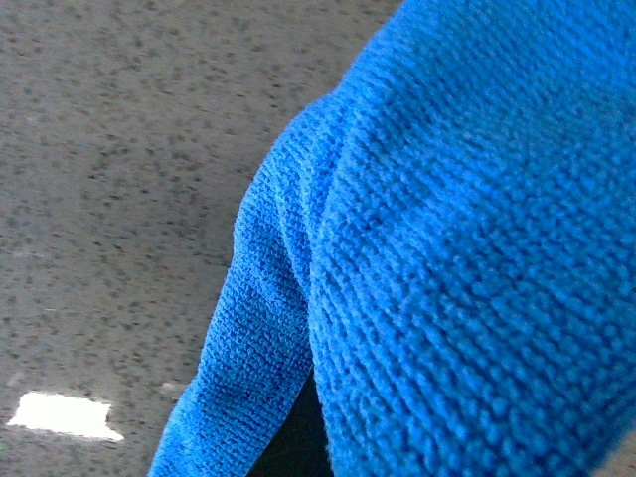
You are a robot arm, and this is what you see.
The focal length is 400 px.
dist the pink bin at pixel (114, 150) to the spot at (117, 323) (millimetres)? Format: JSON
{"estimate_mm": null}

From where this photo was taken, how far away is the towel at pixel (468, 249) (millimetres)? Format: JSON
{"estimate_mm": 60}

